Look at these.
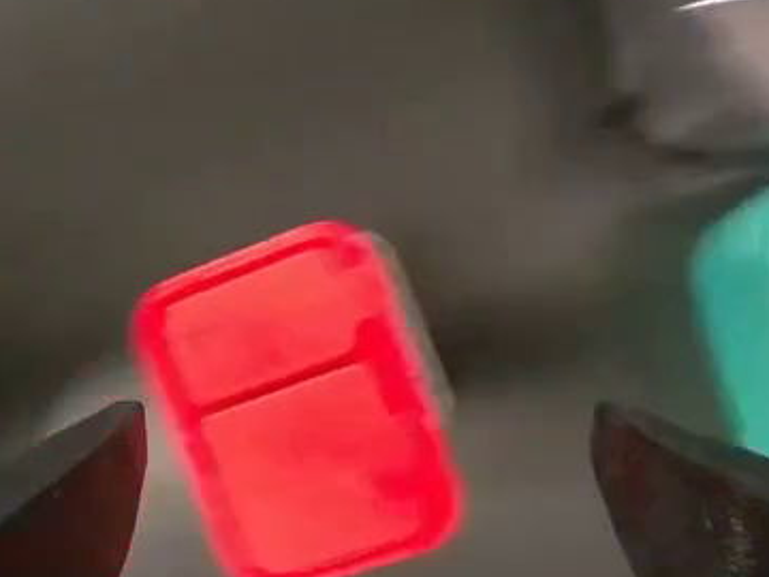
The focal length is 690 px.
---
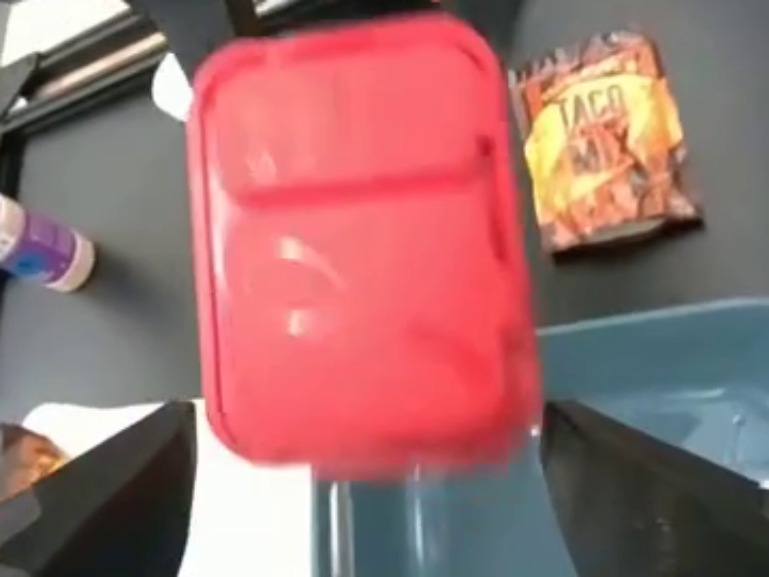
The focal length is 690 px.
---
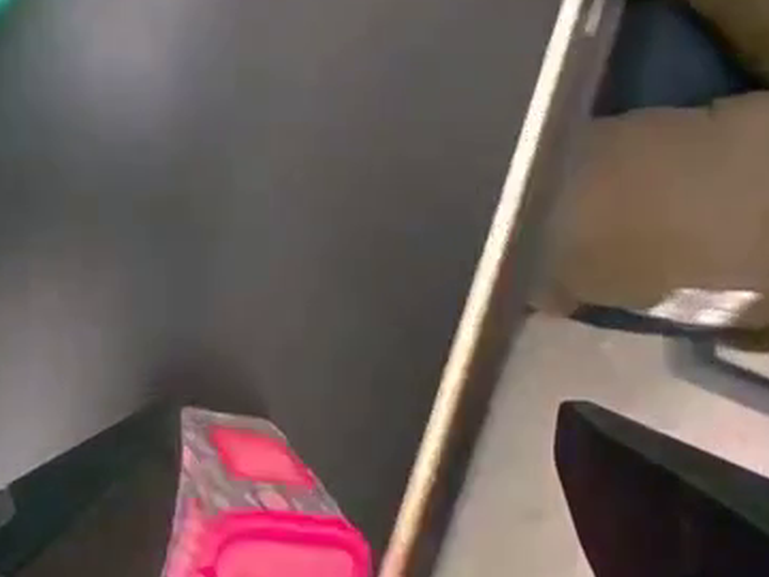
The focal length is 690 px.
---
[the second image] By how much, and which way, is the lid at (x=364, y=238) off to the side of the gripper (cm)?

0.2 to the left

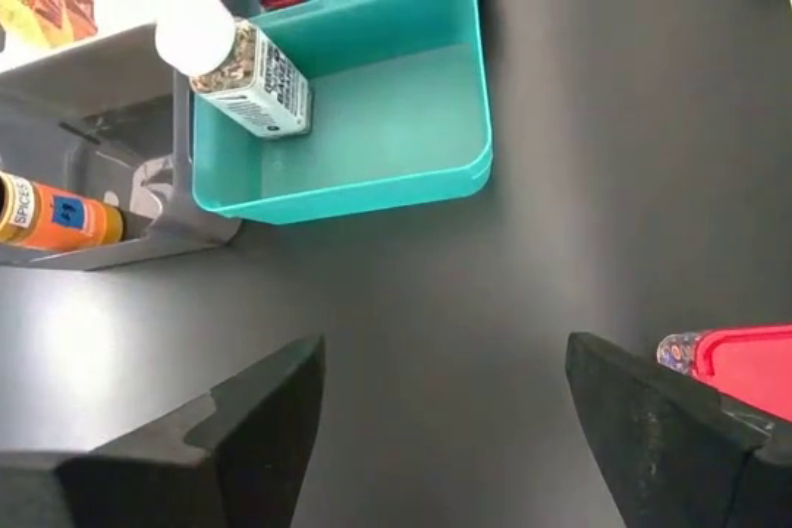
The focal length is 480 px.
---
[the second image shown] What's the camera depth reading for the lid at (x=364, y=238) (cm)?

9.9

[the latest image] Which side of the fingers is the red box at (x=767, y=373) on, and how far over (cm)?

13.3 to the right

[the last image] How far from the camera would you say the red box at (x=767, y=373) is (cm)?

18.5

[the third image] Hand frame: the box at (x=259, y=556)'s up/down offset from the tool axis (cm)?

6.2 down

